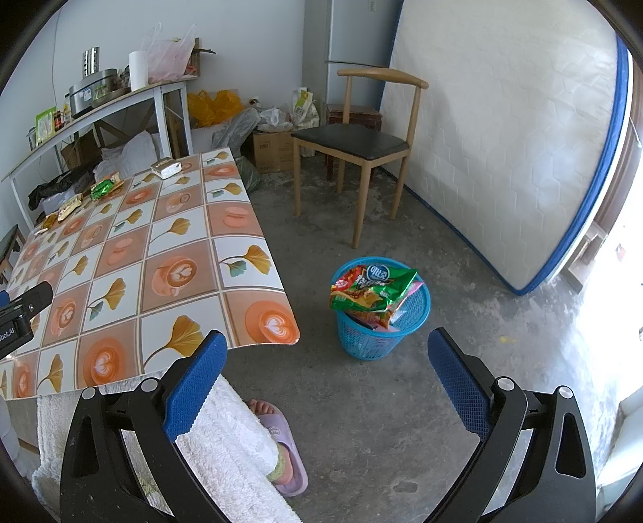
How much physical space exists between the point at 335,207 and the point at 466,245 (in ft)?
2.259

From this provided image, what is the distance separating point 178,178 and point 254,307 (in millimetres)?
395

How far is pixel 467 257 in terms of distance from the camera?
3.376 feet

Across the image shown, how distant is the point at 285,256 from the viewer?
0.968 m

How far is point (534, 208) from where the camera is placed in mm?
714

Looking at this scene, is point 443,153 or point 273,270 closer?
point 273,270

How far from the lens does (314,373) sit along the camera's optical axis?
645 millimetres

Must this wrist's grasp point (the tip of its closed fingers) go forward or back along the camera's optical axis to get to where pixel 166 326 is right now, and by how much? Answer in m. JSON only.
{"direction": "forward", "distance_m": 0.056}

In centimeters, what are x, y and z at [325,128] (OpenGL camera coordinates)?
(-1.4, 58.8, -94.0)

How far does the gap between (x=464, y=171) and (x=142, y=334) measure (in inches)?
50.06

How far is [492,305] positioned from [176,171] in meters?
1.133

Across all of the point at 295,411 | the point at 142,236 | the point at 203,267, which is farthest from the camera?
the point at 295,411

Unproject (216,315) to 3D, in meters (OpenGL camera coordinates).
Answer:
(-0.100, -0.043, -0.201)

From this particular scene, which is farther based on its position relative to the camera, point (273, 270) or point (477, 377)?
point (273, 270)

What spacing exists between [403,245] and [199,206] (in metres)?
0.886

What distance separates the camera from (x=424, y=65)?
965 mm

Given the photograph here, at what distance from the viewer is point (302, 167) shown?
1.580 metres

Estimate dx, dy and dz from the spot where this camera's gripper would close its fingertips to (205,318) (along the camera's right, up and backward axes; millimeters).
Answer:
(-110, -9, -68)

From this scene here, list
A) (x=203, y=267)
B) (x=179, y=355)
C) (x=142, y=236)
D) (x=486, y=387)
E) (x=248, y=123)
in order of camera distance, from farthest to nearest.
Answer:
1. (x=248, y=123)
2. (x=142, y=236)
3. (x=203, y=267)
4. (x=179, y=355)
5. (x=486, y=387)

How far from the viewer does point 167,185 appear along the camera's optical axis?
0.408 meters

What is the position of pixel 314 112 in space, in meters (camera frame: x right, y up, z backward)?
(-0.105, 1.080, -1.494)

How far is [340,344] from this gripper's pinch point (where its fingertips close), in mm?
618

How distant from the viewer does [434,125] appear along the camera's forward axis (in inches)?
42.34

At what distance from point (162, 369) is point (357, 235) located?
2.856 feet

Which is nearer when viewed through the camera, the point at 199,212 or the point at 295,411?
the point at 199,212

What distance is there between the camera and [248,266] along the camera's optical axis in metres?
0.259

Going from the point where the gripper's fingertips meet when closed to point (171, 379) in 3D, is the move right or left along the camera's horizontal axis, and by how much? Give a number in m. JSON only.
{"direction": "left", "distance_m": 0.056}
